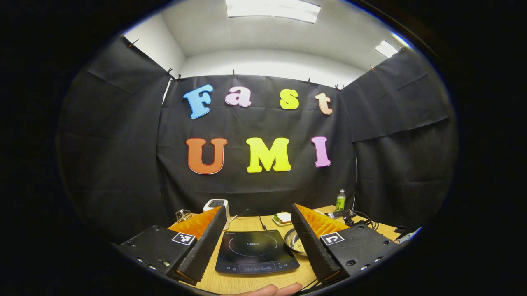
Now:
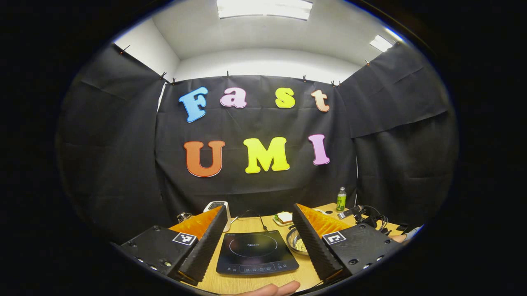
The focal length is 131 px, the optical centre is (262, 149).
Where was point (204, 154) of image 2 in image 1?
[205, 151]
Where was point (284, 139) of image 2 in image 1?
[287, 140]
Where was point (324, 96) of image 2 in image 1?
[328, 99]
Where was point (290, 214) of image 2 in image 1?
[289, 215]
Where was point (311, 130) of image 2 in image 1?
[314, 132]
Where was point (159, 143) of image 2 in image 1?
[161, 139]
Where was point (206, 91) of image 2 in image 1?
[211, 89]
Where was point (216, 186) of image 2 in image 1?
[217, 184]
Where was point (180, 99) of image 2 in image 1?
[185, 96]
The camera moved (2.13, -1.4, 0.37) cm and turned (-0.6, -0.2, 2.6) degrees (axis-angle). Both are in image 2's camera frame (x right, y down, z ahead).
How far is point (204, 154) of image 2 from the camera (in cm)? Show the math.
Match in image 1: (205, 151)
Lens distortion: small
With the camera's turn undone = (205, 151) rotated by (0.6, 0.2, -2.6) degrees = (206, 152)
Shift in x = 206 - 204 = 2 px, too small to triangulate
Depth: about 90.2 cm
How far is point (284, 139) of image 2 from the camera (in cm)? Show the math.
Match in image 1: (287, 140)
Lens distortion: small
With the camera's turn undone = (287, 140) rotated by (0.6, 0.2, -2.6) degrees = (287, 137)
Shift in x = 287 - 284 = 3 px, too small to triangulate
Depth: about 101.6 cm
